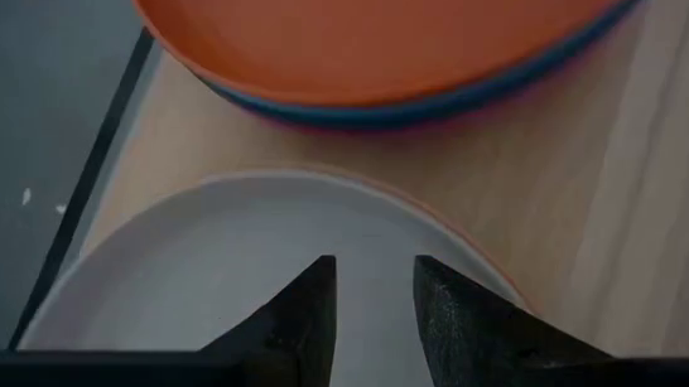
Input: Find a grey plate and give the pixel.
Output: (x=230, y=266)
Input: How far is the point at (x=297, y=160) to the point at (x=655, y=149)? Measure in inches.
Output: approximately 6.1 inches
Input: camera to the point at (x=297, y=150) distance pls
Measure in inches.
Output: approximately 8.1 inches
